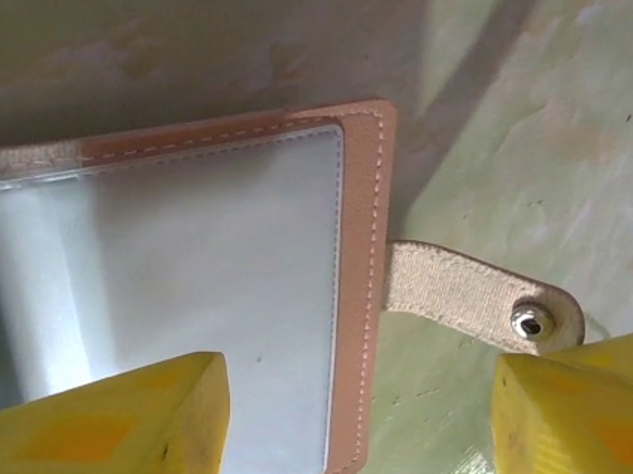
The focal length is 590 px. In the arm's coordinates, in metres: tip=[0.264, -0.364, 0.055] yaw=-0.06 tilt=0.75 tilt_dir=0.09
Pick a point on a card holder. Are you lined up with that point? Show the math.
Card holder: pixel (218, 252)
Going straight down, the gripper lands at: (274, 281)
Error right in the image ≈ -0.010 m
Error up in the image ≈ 0.010 m
Image right, in the arm's axes = (cos(yaw), sin(yaw)) = (cos(-0.06), sin(-0.06)) = (0.998, -0.060)
Image up, in the arm's axes = (-sin(yaw), cos(yaw)) = (0.060, 0.998)
Move = error right × image right + error up × image up = -0.010 × (0.998, -0.060) + 0.010 × (0.060, 0.998) = (-0.009, 0.011) m
New position = tip + move = (0.264, -0.364) + (-0.009, 0.011) = (0.255, -0.353) m
Distance to move = √((-0.009)² + 0.011²) = 0.014 m
Lined up (within 0.02 m)? 0.014 < 0.02, so yes
